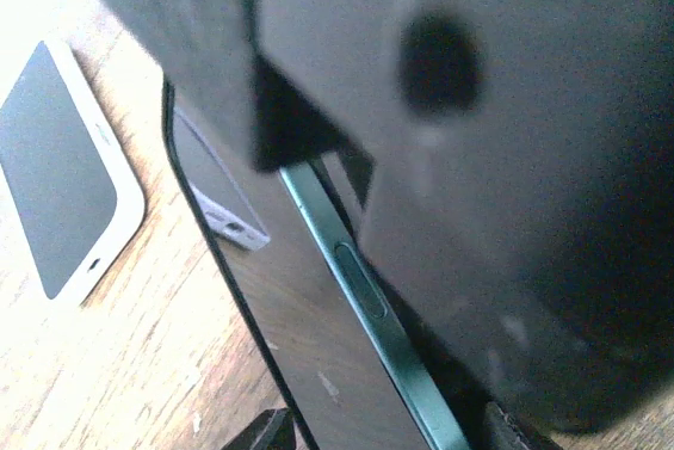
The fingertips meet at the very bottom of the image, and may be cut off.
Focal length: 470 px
What's the depth of the phone at pixel 69,177 in this frame, in inches? Spell it out.
=> nine inches
what sideways move puts the gripper in line with the phone at pixel 69,177, in inches? Spell it out.
=> left: six inches
